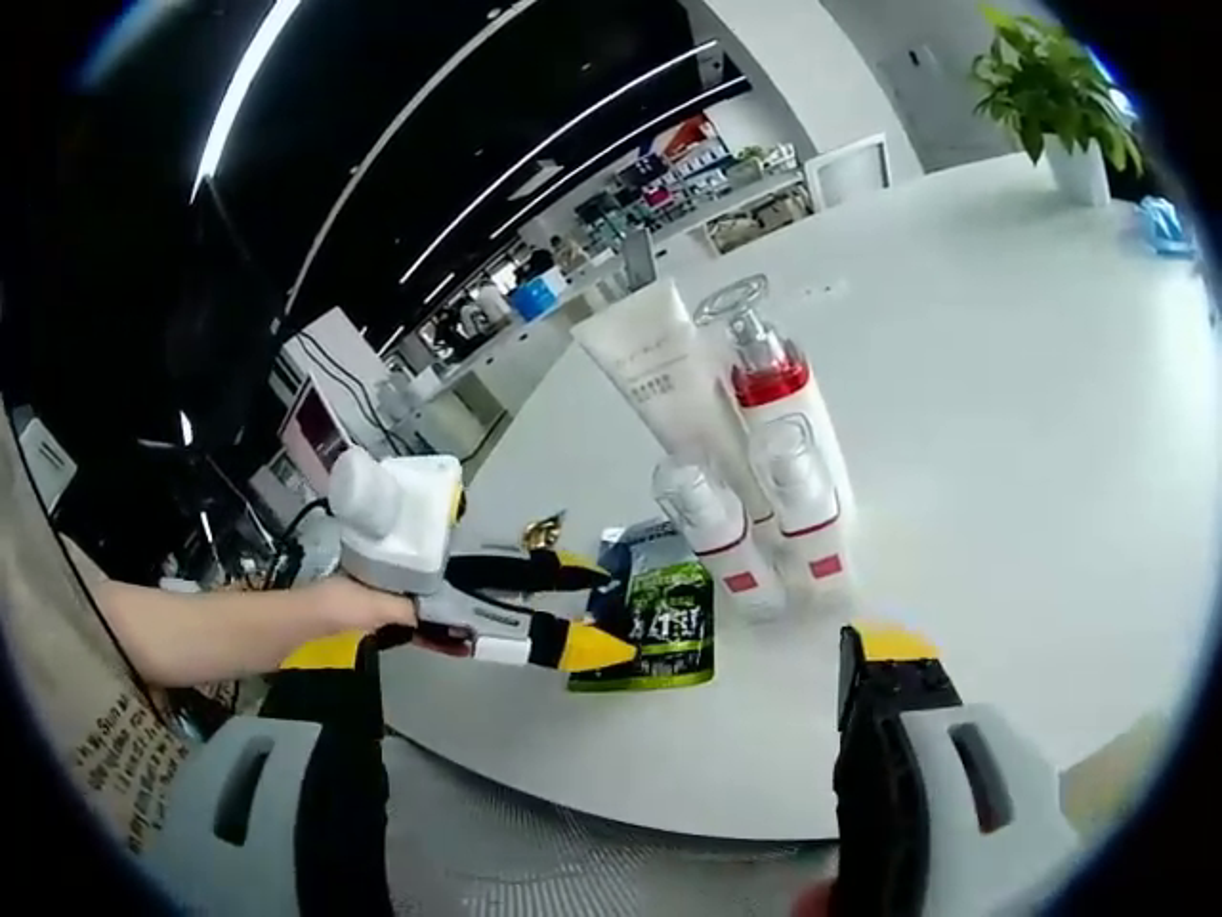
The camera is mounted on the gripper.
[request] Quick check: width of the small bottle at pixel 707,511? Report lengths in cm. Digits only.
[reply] 3.0
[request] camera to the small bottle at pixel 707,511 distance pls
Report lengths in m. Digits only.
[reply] 0.169
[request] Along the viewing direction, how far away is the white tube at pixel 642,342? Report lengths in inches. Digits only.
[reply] 7.5
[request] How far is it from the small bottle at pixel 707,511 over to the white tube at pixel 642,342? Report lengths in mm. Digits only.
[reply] 86
